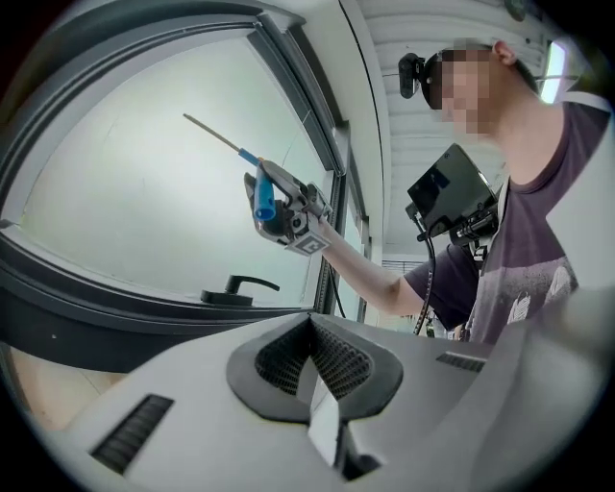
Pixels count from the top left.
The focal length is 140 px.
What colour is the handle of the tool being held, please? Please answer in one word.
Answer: Blue
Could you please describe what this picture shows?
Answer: A fisheye view shows a person with a blurred face and a head-mounted camera, wearing a mechanical-looking glove and holding up a thin tool beside a frosted window.
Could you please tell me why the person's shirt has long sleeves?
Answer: The person's shirt actually has short sleeves, as the forearm is bare.
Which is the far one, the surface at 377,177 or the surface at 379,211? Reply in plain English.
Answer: Between the surface at 377,177 and the surface at 379,211, the more distant from the lens is the surface at 379,211.
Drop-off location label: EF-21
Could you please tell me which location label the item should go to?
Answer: The item should go to the location labelled EF-21.
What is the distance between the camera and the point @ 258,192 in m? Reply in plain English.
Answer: Seen from the camera, the point @ 258,192 lies at a depth of 0.21 m.
